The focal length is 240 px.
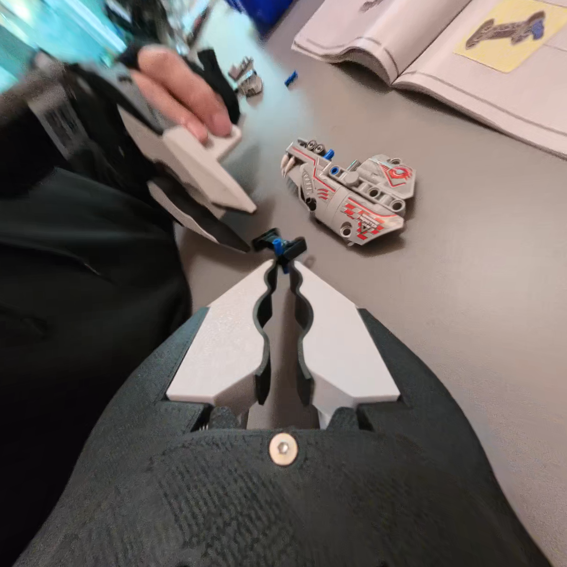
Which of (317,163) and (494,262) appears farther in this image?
(317,163)

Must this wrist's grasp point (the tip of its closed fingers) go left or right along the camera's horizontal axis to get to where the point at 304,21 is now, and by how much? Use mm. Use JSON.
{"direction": "right", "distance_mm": 25}

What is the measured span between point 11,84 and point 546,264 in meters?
0.310

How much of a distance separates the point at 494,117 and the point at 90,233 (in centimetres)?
31.4

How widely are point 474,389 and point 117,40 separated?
6151mm

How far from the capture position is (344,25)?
0.226m

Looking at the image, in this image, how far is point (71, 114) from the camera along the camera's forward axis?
0.175 meters

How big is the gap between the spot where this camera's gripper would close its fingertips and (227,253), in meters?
0.102

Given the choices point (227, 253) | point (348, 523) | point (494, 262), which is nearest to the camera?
point (348, 523)

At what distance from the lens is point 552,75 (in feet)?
0.362

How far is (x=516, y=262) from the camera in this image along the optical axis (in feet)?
0.327

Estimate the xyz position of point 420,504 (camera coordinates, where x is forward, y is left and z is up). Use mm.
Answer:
(43, -24, -40)

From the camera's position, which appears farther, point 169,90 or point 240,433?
point 169,90

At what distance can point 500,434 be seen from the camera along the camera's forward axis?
87mm

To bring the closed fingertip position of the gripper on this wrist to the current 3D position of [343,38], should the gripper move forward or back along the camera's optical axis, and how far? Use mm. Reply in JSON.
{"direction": "forward", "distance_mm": 66}

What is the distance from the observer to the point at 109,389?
0.180 m

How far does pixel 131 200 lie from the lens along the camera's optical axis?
29.4 cm

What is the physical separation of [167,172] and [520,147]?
22.2 cm

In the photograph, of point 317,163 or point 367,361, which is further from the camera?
point 317,163

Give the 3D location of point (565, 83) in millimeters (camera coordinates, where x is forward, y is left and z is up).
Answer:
(107, -126, 90)

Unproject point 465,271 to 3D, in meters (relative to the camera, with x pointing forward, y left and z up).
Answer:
(0.110, -0.084, 0.006)

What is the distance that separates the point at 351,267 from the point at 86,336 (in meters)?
0.205

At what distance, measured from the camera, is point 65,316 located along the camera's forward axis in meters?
0.184

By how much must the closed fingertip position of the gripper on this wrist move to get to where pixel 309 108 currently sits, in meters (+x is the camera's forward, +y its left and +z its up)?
(0.071, -0.025, 0.150)

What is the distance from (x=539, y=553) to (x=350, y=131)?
216mm

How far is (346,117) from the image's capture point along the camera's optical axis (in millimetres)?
189

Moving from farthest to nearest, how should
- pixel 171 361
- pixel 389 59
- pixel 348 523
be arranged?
1. pixel 389 59
2. pixel 171 361
3. pixel 348 523
